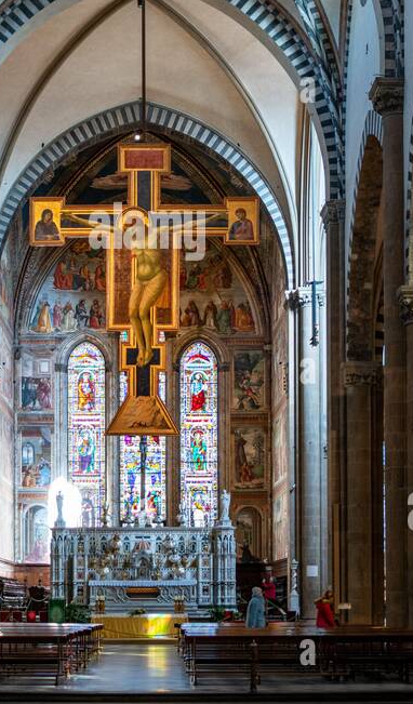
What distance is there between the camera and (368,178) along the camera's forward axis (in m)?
26.9

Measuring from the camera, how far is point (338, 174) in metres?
29.4

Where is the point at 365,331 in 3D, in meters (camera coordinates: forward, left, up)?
(28.27, -2.73, 0.36)

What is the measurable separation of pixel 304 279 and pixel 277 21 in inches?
298

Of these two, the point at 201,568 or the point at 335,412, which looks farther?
the point at 201,568

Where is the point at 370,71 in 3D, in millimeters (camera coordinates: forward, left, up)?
(25446, -2544, 4348)

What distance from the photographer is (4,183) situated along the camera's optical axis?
3813cm

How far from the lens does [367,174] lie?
88.1 ft

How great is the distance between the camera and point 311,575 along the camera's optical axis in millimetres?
35022

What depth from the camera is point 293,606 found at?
3532 cm

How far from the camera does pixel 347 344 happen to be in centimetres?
2831

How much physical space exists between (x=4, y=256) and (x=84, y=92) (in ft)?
26.9

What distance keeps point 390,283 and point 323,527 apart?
44.6 ft

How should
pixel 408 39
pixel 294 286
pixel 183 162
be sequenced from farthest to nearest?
1. pixel 183 162
2. pixel 294 286
3. pixel 408 39

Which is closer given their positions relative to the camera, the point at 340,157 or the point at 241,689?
the point at 241,689

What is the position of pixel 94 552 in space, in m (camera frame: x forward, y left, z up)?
(39.67, 2.69, -4.81)

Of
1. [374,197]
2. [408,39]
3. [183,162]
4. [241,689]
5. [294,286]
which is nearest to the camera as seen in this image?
[241,689]

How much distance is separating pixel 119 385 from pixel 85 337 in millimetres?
1808

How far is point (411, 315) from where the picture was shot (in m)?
22.1

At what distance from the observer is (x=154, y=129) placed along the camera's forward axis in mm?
44324

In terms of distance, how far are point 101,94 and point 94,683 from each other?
78.5 ft

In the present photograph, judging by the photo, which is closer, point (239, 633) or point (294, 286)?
point (239, 633)

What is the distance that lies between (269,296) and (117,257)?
22.7 m
